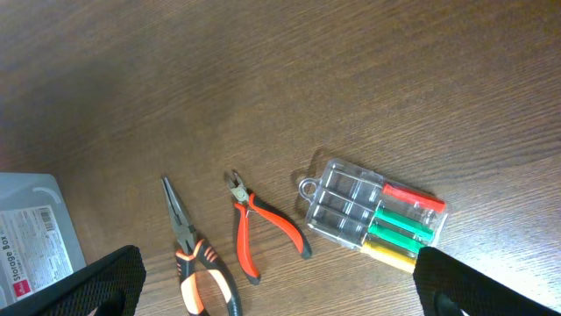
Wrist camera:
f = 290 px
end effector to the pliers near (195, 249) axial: 0.148 metres.
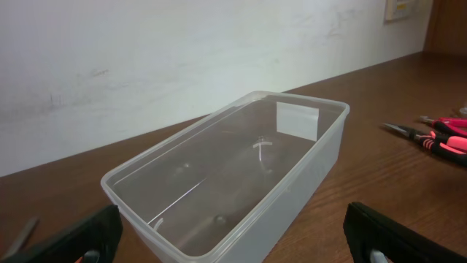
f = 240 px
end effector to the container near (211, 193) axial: 0.224 metres.
